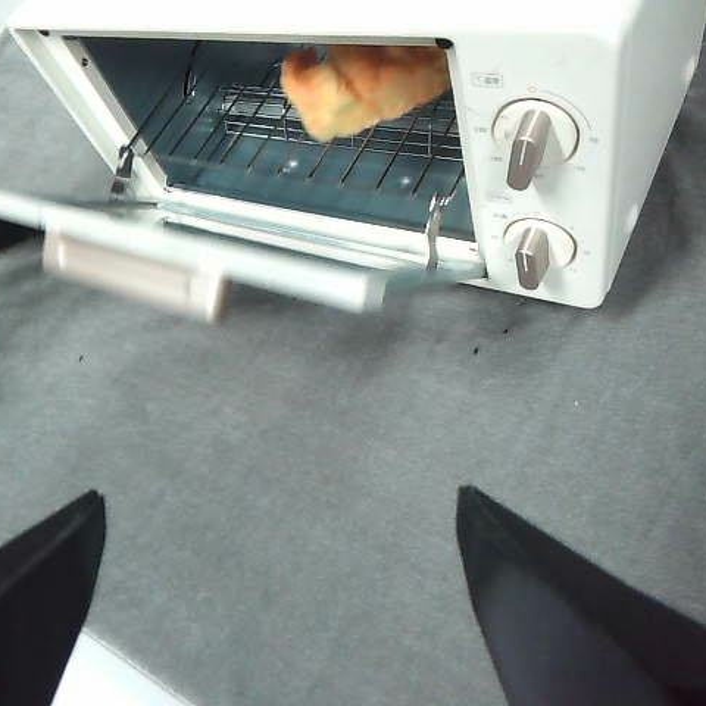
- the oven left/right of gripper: right
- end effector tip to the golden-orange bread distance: 291 millimeters
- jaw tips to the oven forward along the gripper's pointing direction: 370 millimeters
